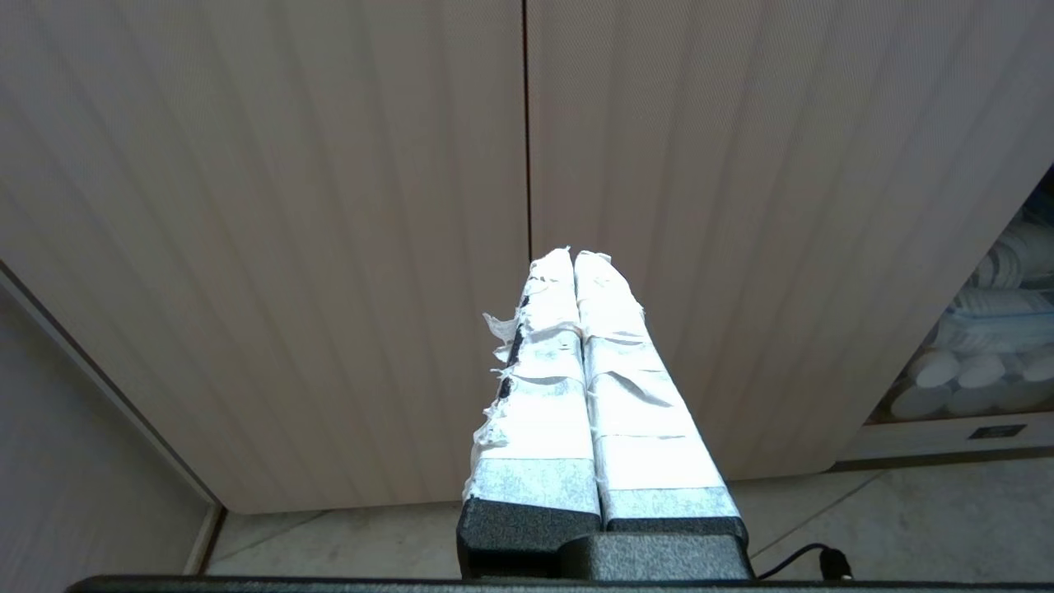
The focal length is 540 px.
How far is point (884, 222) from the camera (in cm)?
44.5
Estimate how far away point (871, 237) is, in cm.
45.6
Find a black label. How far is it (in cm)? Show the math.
Location: (1005, 431)
Opposite edges: (972, 433), (1021, 430)
Apparent size = √((1021 - 972)² + (433 - 430)²) = 49 px
Real size ≈ 6.7 cm
Depth = focal length × real size / apparent size = 540 × 6.7 / 49 = 73.8 cm
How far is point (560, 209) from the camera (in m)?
0.415
